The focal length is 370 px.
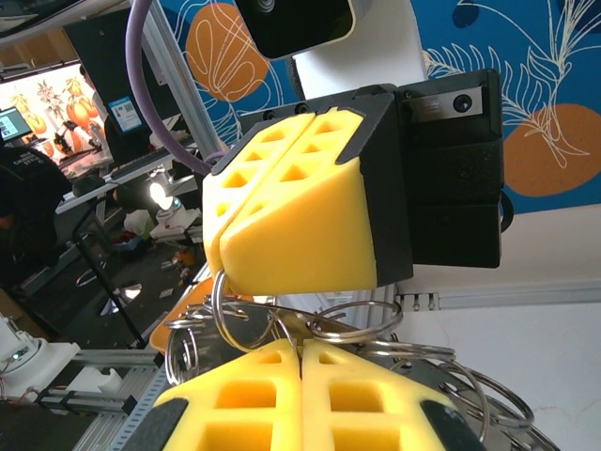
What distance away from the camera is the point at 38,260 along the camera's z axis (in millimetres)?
2797

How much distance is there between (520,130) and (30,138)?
4.539m

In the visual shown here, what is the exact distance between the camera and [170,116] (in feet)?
2.748

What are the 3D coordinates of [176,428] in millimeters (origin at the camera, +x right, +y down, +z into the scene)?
(-19, 31, 56)

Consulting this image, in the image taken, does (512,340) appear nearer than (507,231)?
Yes

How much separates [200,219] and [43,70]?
3.562 metres

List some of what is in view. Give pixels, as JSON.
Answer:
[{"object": "keyring", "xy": [362, 324]}]

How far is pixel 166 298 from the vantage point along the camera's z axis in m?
2.622

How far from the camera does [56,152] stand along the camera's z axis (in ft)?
12.522

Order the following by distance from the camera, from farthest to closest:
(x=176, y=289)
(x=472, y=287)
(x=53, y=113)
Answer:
1. (x=53, y=113)
2. (x=176, y=289)
3. (x=472, y=287)

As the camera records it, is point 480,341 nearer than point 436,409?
No

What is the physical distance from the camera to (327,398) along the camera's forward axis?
0.212ft

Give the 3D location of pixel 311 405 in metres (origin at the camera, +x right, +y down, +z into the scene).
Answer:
(0.002, 0.030, 0.062)

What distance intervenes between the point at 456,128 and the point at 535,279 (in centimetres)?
76.1

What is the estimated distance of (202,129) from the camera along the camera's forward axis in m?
0.737

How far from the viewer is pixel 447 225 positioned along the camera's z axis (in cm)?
13.1

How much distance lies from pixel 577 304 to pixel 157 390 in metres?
0.809

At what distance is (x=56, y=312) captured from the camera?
9.671 ft
